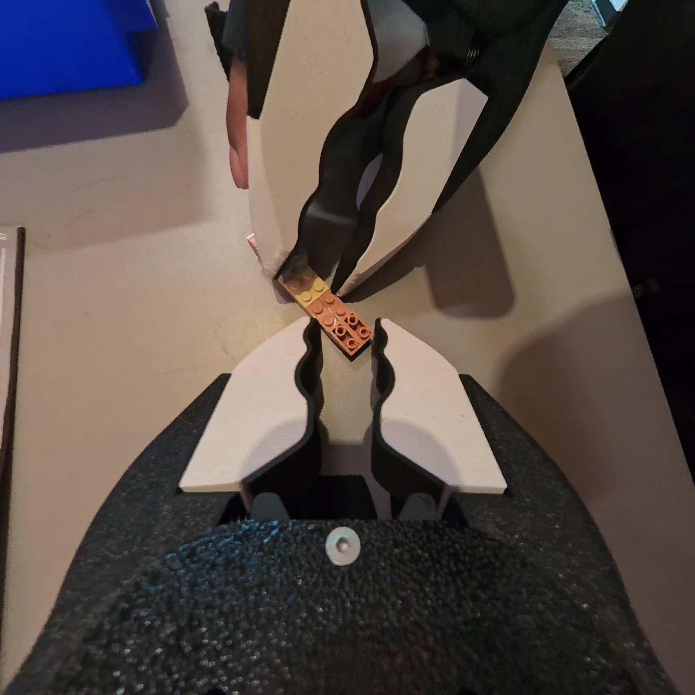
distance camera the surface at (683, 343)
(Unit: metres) 0.161 m.
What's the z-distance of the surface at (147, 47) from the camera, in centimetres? 16.9 cm.
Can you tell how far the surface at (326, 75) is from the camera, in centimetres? 8.6 cm.
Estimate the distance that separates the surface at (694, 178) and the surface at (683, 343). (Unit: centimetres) 8.5 cm.
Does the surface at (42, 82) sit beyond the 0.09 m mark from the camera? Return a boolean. True
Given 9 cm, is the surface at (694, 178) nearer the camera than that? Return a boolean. False
